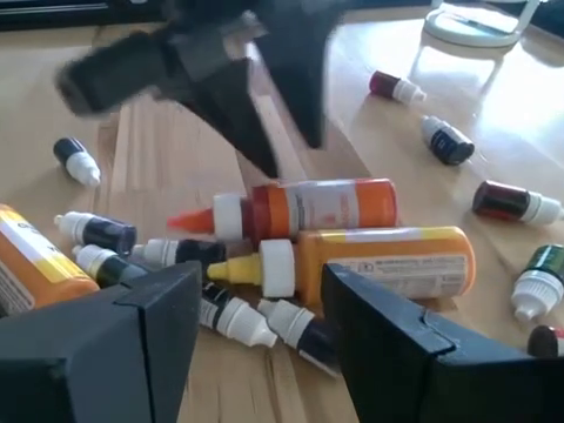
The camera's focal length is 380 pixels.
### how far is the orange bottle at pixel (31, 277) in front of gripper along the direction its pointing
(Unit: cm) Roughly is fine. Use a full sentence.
The remaining forward travel before the fingers are even with the orange bottle at pixel (31, 277) is 5 cm.

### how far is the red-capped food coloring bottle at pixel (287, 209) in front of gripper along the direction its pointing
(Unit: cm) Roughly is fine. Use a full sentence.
The remaining forward travel before the fingers are even with the red-capped food coloring bottle at pixel (287, 209) is 8 cm.

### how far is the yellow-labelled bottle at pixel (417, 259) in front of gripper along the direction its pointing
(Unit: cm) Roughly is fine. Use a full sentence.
The remaining forward travel before the fingers are even with the yellow-labelled bottle at pixel (417, 259) is 6 cm.

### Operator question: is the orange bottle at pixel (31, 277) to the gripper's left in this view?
yes

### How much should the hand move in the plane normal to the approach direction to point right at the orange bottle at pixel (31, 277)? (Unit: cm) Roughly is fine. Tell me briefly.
The gripper should go 10 cm left and 3 cm down.

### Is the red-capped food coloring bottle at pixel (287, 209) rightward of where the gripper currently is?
yes

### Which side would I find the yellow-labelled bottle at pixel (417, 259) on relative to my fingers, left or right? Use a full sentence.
To line up with the yellow-labelled bottle at pixel (417, 259), the gripper must shift right.

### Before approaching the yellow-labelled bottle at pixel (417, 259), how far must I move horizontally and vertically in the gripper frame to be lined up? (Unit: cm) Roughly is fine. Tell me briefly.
It's 8 cm right and 3 cm down.

